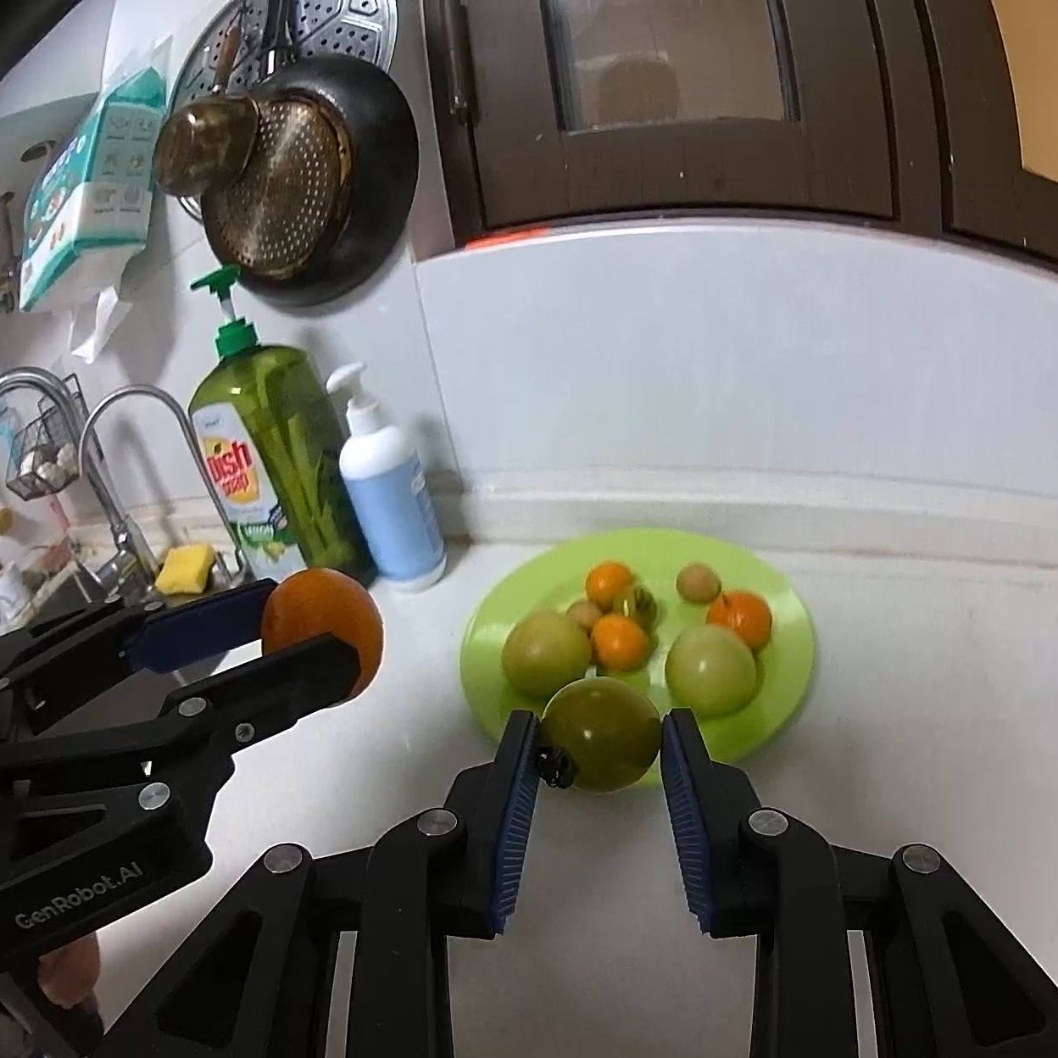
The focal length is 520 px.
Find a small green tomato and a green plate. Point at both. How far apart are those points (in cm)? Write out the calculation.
Small green tomato: at (602, 734), depth ≈ 11.2 cm
Green plate: at (788, 670), depth ≈ 28.4 cm
Difference in the image plane ≈ 10.9 cm
Depth difference = 28.4 - 11.2 = 17.2 cm
Distance = √(difference in the image plane² + depth difference²) = √(10.9² + 17.2²) = 20.4 cm
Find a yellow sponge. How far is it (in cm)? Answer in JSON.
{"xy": [186, 569], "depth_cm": 48.2}
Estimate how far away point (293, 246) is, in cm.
28.3
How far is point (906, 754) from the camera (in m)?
0.246
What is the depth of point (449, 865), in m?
0.071
